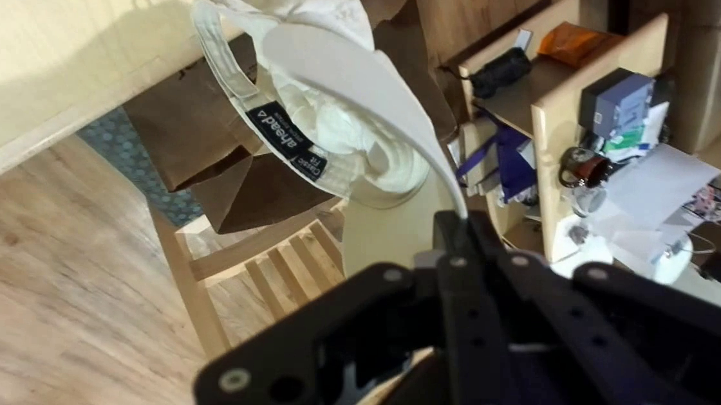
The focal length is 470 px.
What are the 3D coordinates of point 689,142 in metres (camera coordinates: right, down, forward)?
(1.273, -0.233, 1.775)

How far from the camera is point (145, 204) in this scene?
1.340 meters

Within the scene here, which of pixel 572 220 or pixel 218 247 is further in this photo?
pixel 572 220

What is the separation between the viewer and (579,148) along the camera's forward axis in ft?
4.599

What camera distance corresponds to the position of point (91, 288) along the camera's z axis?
140.2cm

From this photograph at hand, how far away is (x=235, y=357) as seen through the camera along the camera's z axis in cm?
9.3

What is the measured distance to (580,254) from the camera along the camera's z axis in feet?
5.938

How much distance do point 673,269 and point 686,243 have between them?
0.415 feet

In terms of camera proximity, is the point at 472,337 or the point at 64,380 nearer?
the point at 472,337

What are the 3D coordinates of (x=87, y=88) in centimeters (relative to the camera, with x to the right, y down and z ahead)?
(-23.1, -9.7, 40.9)

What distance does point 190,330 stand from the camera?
1673 mm

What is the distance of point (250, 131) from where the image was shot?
0.441 m

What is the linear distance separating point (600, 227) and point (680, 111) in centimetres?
56.5

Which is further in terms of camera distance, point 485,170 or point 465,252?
point 485,170

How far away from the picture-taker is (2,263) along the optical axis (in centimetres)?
124.5

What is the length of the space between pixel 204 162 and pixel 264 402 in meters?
0.385

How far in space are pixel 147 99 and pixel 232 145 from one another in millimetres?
149
